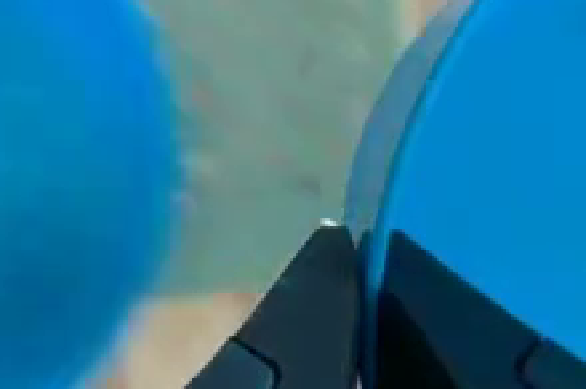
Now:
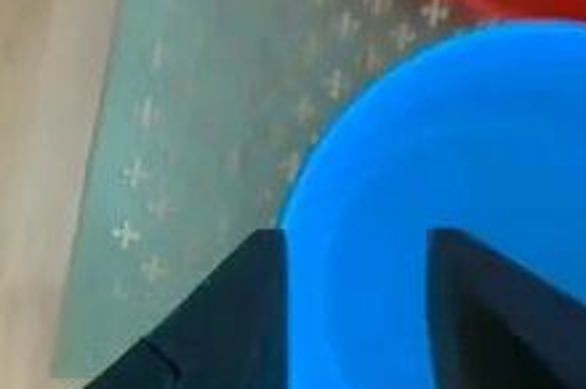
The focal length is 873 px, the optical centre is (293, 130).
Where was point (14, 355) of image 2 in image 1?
out of view
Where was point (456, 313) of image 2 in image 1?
on the gripper
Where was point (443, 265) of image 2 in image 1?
on the gripper
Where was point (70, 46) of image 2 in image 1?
out of view
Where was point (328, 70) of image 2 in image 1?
out of view
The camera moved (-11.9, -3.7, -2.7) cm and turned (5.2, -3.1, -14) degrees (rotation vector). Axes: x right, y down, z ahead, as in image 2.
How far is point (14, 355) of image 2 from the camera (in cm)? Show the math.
Same point in image 1: out of view, so can't triangulate
Estimated depth ≈ 34.6 cm
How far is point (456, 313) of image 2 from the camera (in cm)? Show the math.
Same point in image 1: it moves with the camera, so can't triangulate
Estimated depth ≈ 9.2 cm
